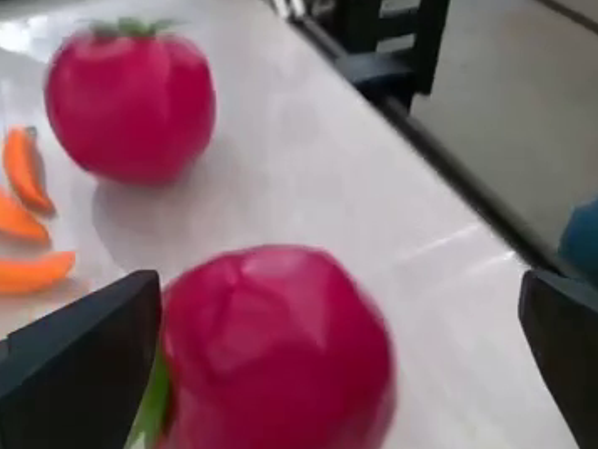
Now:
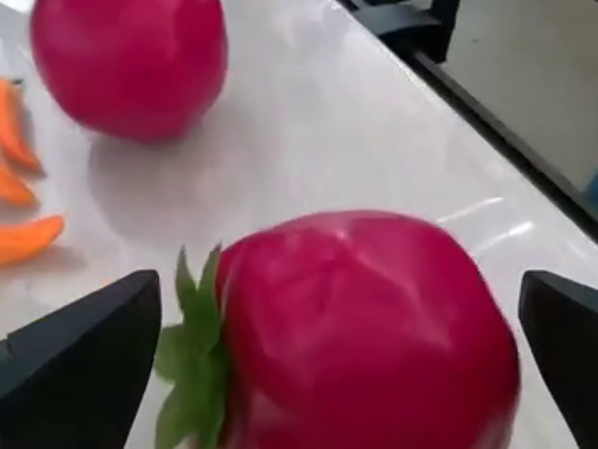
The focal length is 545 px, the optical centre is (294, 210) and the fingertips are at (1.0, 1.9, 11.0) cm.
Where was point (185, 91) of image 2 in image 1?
[178, 144]
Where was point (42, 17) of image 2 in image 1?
[55, 84]
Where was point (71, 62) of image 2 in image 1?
[80, 123]
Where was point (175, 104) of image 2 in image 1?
[169, 155]
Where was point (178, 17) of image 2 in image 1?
[170, 84]
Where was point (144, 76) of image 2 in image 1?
[142, 134]
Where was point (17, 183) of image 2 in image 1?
[33, 222]
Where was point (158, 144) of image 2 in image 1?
[155, 188]
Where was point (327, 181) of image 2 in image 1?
[305, 220]
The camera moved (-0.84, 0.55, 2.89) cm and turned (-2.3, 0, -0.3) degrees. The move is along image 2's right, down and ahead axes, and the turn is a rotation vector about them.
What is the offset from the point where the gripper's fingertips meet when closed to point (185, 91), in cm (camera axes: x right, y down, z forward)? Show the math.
Match in image 1: (178, 144)
Lens distortion: small
Corrected for the turn = (178, 144) rotated by (2.3, 0, 0.3) degrees = (178, 121)
Parallax in y = 121 - 91 = 30 px
Pixels from centre = 121 - 210 = -89 px
Depth = (focal length * move down - pixels from centre * move ahead) / parallax = (545 * 0.55 - (-89) * 2.89) / 30 = (299.75 - (-257.21)) / 30 = 556.96 / 30 = 18.6 cm
Right of the camera = (x - centre x) * depth / focal length = (185 - 294) * 18.6 / 545 = -3.7 cm
Down from the camera = (y - centre y) * depth / focal length = (91 - 210) * 18.6 / 545 = -4.1 cm
From the fingertips = (right, down, depth) - fingertips = (-3.7, -4.1, 18.6) - (1.0, 1.9, 11.0) = (-4.7, -6.0, 7.6) cm
Is that point where the fingertips would close? no
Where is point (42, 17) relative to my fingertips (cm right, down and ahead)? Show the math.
Match in image 1: (55, 84)
Lens distortion: small
Corrected for the turn = (55, 84) rotated by (2.3, 0, 0.3) degrees = (53, 59)
Parallax in y = 59 - 17 = 42 px
Pixels from centre = 59 - 210 = -151 px
Depth = (focal length * move down - pixels from centre * move ahead) / parallax = (545 * 0.55 - (-151) * 2.89) / 42 = (299.75 - (-436.39)) / 42 = 736.14 / 42 = 17.5 cm
Right of the camera = (x - centre x) * depth / focal length = (42 - 294) * 17.5 / 545 = -8.1 cm
Down from the camera = (y - centre y) * depth / focal length = (17 - 210) * 17.5 / 545 = -6.2 cm
From the fingertips = (right, down, depth) - fingertips = (-8.1, -6.2, 17.5) - (1.0, 1.9, 11.0) = (-9.1, -8.1, 6.5) cm
Is that point where the fingertips would close? no
